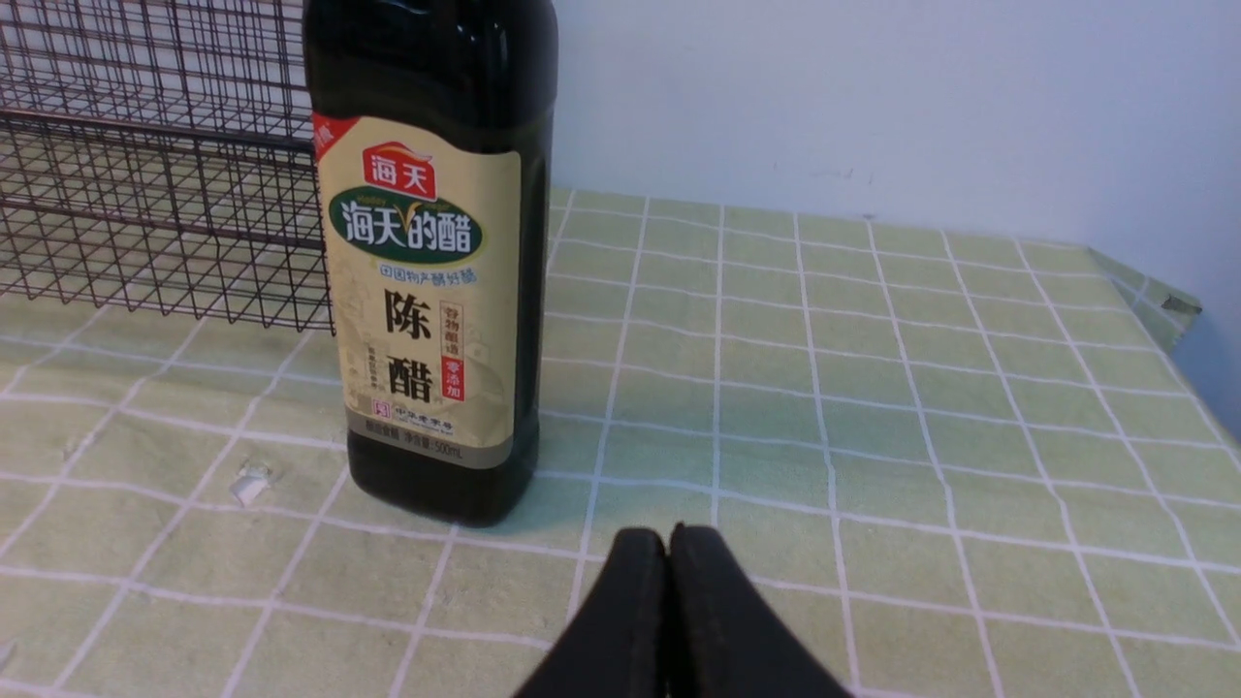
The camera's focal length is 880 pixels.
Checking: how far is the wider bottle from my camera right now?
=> 23.3 centimetres.
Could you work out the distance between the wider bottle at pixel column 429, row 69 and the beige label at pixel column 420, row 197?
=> 3.9 centimetres.
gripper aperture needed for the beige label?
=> 6.3 centimetres.
